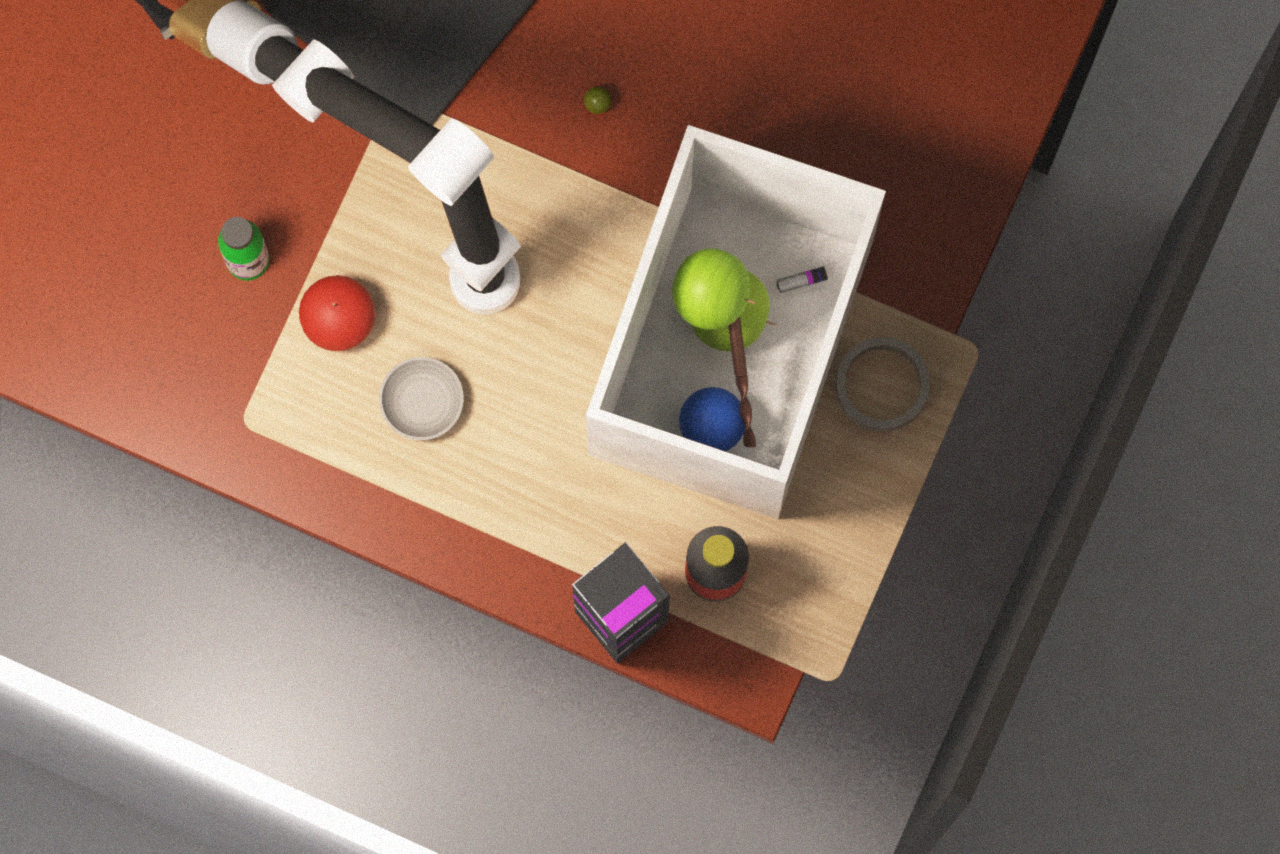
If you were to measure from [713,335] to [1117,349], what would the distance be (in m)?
0.994

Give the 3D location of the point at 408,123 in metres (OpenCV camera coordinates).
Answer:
(-0.212, -0.278, 4.003)

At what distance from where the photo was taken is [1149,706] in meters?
5.219

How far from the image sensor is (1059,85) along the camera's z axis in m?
4.443

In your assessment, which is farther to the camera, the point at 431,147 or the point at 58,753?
the point at 58,753

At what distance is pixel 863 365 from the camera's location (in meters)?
4.388

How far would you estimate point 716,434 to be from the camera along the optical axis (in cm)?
431.1

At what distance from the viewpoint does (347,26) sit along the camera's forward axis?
443.6 cm

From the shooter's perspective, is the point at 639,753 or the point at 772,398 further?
the point at 639,753

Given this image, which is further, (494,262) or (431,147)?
(494,262)

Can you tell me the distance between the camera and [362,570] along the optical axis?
5.246m

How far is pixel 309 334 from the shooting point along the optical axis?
434.3 centimetres

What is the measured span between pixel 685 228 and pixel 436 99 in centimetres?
28.4

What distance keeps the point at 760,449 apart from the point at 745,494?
10.0 cm

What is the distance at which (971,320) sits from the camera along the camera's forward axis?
5302 mm

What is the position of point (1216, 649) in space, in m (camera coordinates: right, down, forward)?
(0.689, 0.266, 5.232)

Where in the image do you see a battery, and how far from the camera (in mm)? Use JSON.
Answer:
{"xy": [802, 279], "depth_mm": 4386}

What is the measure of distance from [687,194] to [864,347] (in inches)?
9.23
